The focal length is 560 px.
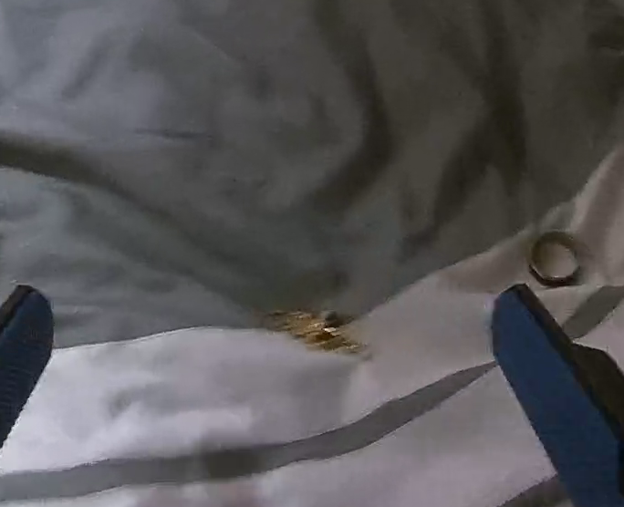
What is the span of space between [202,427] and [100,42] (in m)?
0.162

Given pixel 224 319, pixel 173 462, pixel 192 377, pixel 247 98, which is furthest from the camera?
pixel 247 98

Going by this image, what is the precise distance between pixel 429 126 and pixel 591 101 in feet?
0.228

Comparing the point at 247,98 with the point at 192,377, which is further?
the point at 247,98

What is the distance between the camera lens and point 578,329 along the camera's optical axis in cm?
17.6

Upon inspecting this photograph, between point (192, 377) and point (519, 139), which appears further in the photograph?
point (519, 139)

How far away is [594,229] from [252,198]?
131mm

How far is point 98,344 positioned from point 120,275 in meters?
0.027

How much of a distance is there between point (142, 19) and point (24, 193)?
9.6 centimetres

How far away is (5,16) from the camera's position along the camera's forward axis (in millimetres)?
210

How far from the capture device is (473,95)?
21.6 cm

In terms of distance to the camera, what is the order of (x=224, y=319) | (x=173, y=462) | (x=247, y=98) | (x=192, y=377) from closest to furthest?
(x=173, y=462) < (x=192, y=377) < (x=224, y=319) < (x=247, y=98)

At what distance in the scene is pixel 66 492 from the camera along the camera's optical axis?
5.56 inches

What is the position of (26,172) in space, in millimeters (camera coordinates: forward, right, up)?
(194, -108, 27)

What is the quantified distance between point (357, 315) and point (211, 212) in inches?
2.62

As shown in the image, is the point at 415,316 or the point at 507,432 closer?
the point at 507,432

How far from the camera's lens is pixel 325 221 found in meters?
0.217

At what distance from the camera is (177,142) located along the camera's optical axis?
209 mm

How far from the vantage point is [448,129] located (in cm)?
21.7

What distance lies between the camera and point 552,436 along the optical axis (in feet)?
0.299

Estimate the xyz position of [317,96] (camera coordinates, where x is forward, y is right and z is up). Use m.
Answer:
(0.224, 0.002, 0.064)

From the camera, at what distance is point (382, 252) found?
211 millimetres

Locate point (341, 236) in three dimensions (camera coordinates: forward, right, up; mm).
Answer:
(216, 11, 6)
